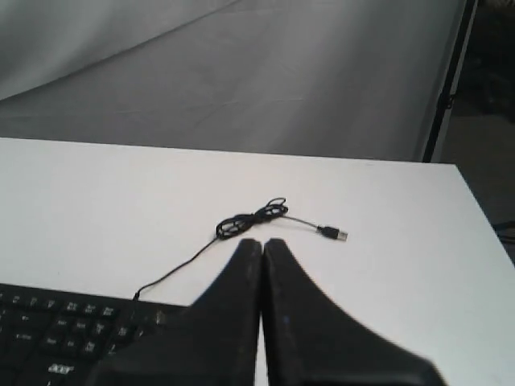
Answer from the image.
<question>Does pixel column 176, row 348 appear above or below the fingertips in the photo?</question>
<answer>Below</answer>
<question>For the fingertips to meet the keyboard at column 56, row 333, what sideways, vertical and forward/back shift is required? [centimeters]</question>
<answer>Left by 19.2 centimetres, down by 20.2 centimetres, forward by 21.1 centimetres</answer>
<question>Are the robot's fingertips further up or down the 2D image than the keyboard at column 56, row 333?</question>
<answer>Up</answer>
